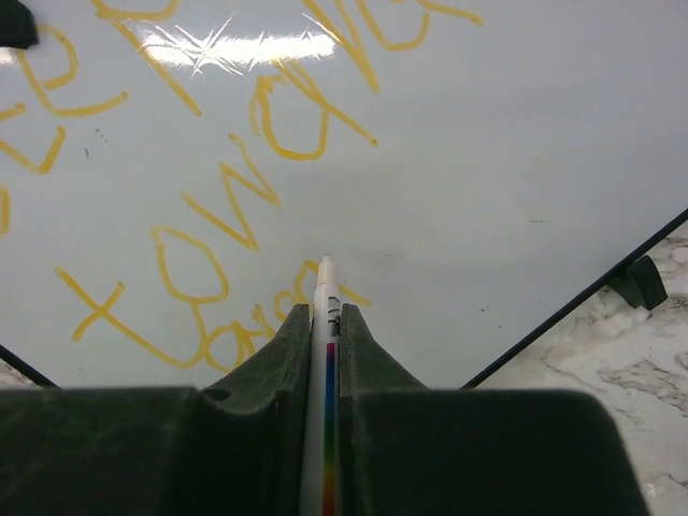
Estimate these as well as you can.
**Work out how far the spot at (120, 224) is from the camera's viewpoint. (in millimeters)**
189 mm.

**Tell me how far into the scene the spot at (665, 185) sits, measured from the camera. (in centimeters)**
22.9 cm.

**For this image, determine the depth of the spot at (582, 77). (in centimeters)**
20.2 cm.

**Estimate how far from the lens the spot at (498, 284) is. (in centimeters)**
22.7 cm.

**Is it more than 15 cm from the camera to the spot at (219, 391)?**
No.

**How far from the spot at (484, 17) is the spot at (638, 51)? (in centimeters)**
8.3 cm.

